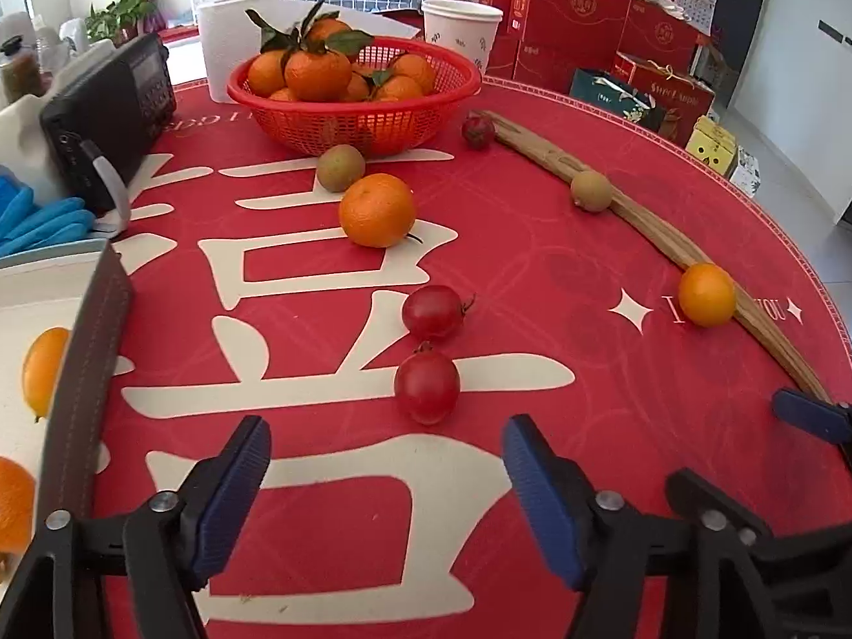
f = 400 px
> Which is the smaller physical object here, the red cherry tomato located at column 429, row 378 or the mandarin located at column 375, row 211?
the red cherry tomato
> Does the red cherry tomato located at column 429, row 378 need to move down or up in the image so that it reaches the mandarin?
up
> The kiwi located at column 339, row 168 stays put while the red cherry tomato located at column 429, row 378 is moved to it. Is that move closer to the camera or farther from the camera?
farther
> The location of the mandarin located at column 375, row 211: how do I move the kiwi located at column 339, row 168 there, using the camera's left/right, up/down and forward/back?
right by 2.1 centimetres, down by 3.4 centimetres and back by 3.3 centimetres
